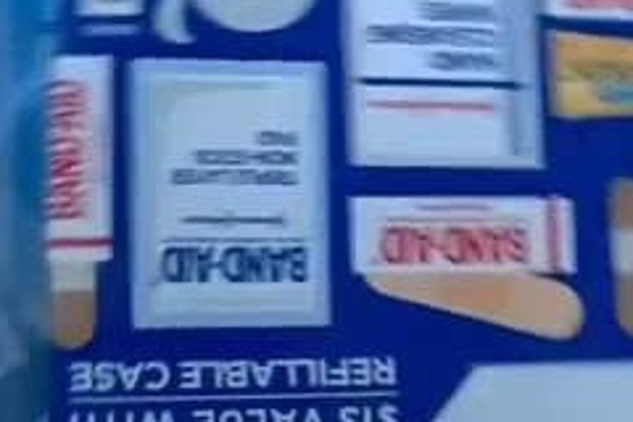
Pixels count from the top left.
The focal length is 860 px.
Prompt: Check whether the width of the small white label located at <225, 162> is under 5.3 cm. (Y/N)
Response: Y.

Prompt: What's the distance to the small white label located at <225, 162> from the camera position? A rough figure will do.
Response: It's roughly 11 cm from the lens.

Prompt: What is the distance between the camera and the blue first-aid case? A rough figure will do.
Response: That's 11 cm.

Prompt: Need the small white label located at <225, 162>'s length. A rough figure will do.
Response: Best guess, 3 cm.

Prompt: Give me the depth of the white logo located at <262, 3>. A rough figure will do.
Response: I'd estimate 11 cm.

